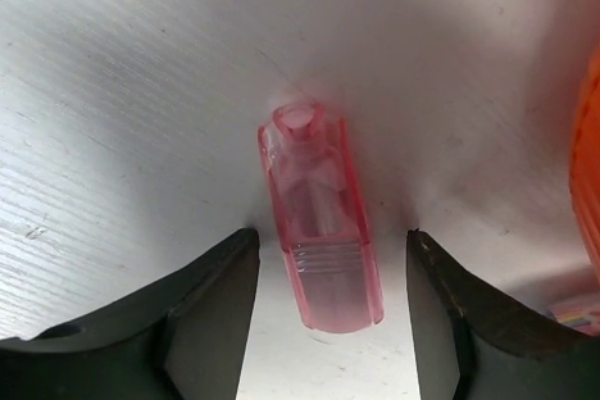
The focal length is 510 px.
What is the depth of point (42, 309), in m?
0.171
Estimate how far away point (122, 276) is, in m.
0.160
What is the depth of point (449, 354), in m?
0.081
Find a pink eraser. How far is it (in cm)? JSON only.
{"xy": [317, 207], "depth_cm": 12.9}
